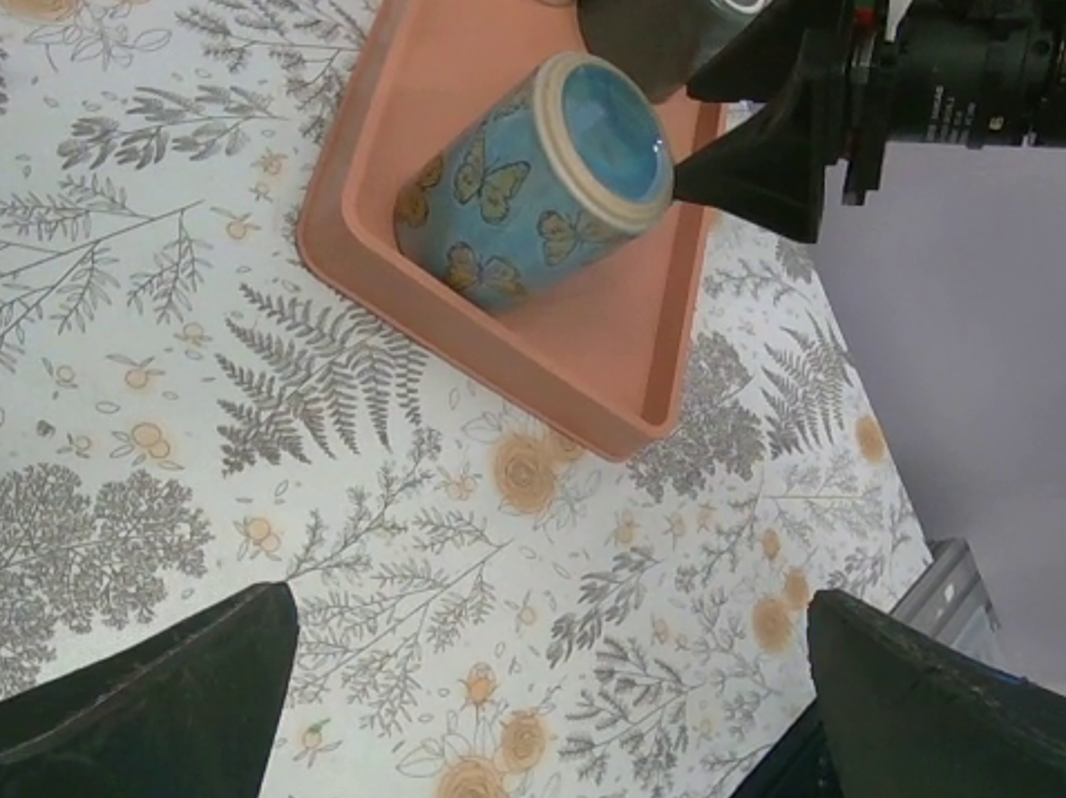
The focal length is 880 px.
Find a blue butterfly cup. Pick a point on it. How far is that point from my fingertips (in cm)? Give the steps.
Where the fingertips would meet: at (548, 606), depth ≈ 14.9 cm
Blue butterfly cup: at (562, 177), depth ≈ 35.8 cm
Ahead = object depth - fingertip depth = 35.8 - 14.9 = 20.9 cm
Right of the fingertips ≈ 0.3 cm
Down from the fingertips ≈ -15.0 cm
Total distance = sqrt(ahead^2 + right^2 + down^2) = sqrt(20.9^2 + 0.3^2 + (-15.0)^2) = 25.7 cm
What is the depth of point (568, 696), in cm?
47.2
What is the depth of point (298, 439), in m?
0.40
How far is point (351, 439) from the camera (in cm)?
41.8
